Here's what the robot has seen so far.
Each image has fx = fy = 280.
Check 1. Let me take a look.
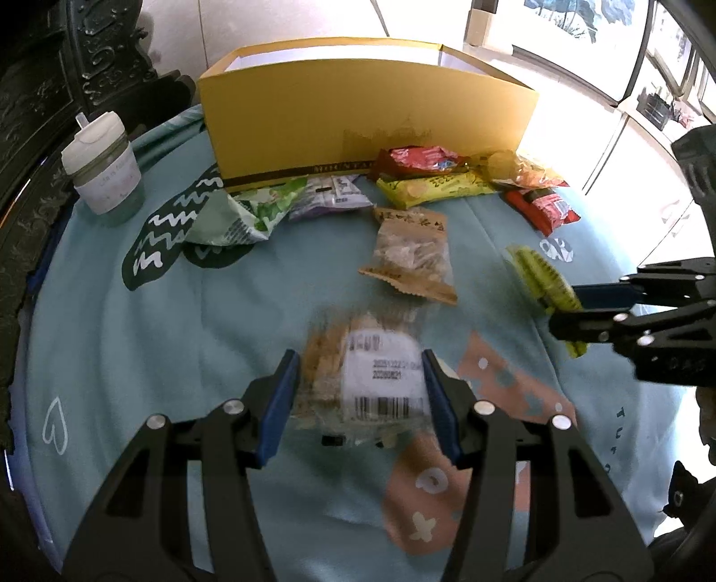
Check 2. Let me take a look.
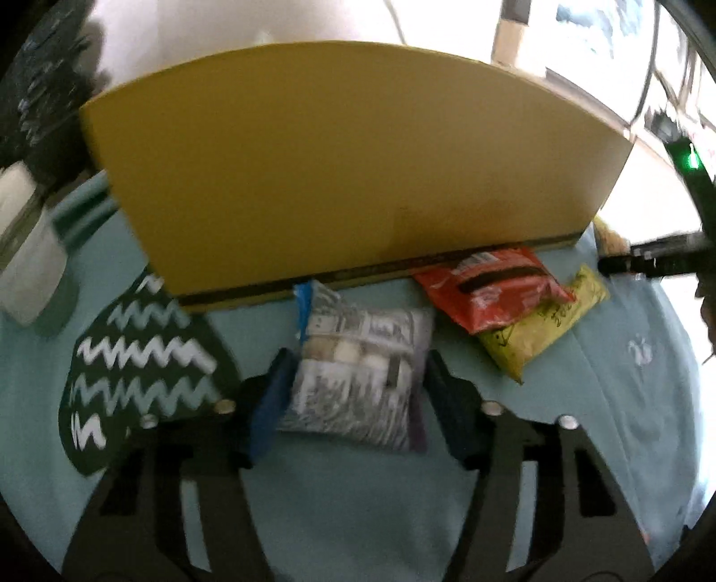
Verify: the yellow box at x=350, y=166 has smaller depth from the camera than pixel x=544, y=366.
Yes
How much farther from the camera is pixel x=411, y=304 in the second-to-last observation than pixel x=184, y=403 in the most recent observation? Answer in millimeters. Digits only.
82
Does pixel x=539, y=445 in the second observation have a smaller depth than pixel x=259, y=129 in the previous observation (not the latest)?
Yes
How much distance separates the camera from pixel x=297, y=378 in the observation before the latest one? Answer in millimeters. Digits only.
102
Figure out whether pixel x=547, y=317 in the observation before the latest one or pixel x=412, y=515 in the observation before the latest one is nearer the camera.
pixel x=412, y=515 in the observation before the latest one
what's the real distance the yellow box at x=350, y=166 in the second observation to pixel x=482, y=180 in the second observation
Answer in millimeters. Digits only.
63
